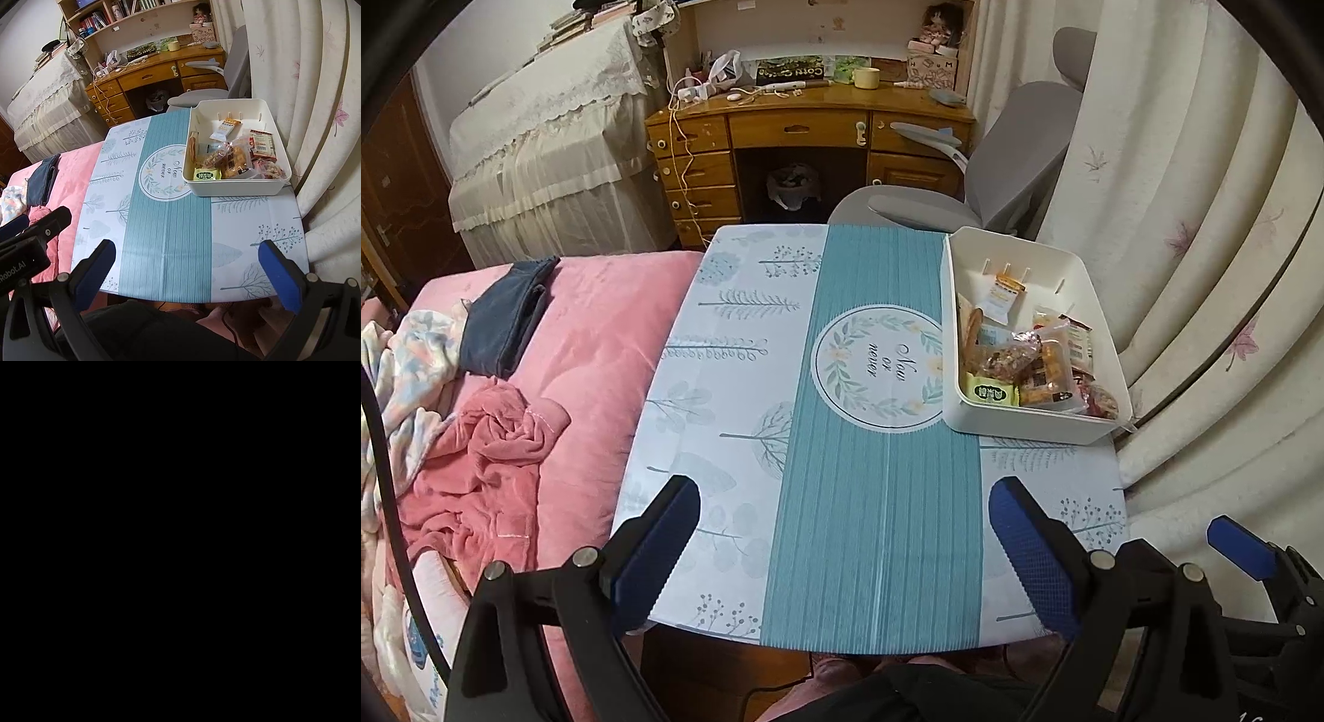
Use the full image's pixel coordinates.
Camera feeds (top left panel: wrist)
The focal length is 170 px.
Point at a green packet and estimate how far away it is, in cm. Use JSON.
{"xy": [206, 175], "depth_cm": 39.1}
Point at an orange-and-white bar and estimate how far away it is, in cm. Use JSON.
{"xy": [225, 129], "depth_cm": 50.6}
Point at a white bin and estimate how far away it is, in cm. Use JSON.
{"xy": [237, 189], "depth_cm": 38.2}
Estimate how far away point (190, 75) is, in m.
1.071
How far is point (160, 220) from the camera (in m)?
0.435
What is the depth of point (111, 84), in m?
1.111
